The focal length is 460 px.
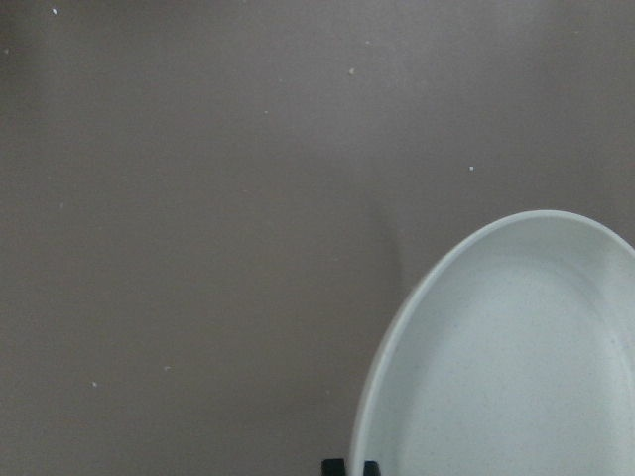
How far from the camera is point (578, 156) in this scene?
38.3 centimetres

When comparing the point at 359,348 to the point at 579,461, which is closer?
the point at 579,461

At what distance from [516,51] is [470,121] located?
75mm

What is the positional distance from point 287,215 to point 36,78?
0.163 metres

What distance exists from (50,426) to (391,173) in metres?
0.262

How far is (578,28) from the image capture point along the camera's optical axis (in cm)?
38.8

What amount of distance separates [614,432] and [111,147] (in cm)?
31.0

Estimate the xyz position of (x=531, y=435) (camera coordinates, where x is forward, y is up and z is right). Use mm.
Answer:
(210, -89, 97)

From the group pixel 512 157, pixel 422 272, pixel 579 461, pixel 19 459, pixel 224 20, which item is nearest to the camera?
pixel 579 461

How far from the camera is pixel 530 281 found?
0.718 ft

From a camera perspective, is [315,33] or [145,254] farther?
[315,33]

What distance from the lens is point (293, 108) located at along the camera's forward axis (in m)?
0.305

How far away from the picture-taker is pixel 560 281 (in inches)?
8.87

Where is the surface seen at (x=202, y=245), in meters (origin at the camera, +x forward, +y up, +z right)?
(0.284, -0.003, -0.071)

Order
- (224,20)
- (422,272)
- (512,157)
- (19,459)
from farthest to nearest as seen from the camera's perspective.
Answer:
(512,157) > (422,272) > (224,20) > (19,459)

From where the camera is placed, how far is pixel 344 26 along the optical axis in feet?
1.044

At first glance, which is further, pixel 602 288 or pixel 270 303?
pixel 270 303

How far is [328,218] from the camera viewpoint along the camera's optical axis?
31.1cm

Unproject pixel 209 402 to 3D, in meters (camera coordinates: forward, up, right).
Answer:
(0.283, -0.099, -0.066)

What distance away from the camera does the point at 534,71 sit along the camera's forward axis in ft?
1.217

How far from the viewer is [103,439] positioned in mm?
264

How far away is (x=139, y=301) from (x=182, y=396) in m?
0.062

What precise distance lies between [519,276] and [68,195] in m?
0.244
